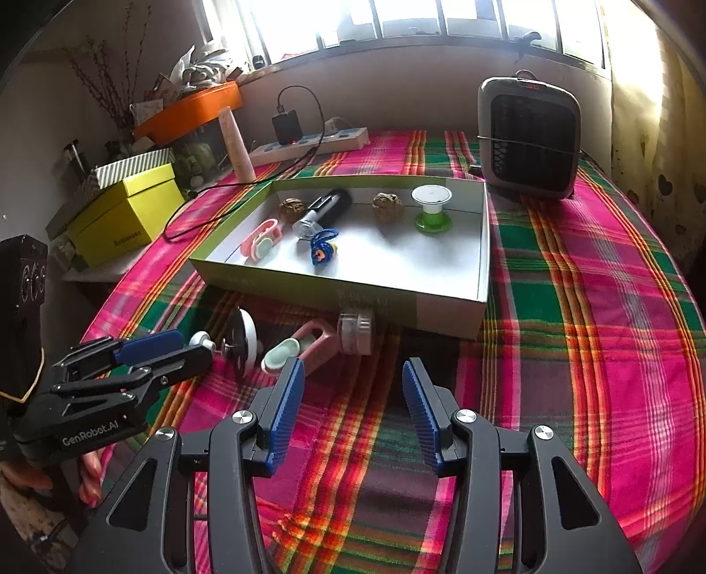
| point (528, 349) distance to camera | 5.4 inches. |
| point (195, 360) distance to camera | 5.6 inches. |
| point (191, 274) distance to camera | 10.5 inches. |
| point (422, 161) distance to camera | 13.6 inches. |
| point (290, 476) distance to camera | 4.7 inches. |
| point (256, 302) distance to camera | 8.3 inches. |
